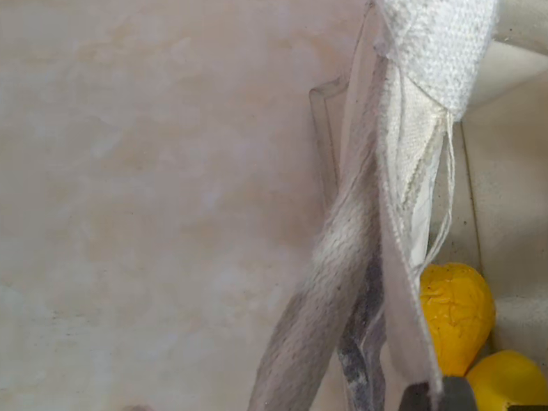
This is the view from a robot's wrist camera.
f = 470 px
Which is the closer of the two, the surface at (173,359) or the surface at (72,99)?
The surface at (173,359)
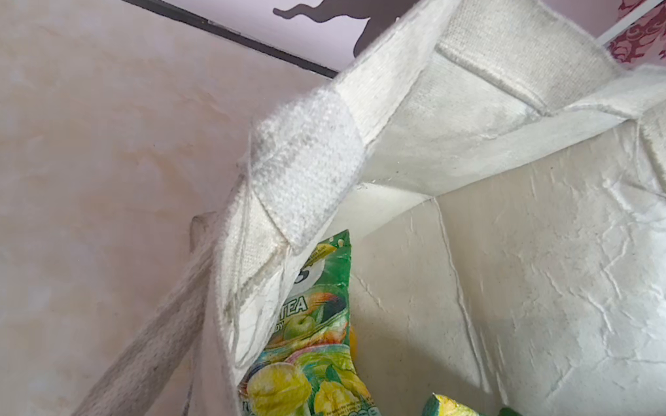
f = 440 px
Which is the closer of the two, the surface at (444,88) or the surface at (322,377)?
The surface at (444,88)
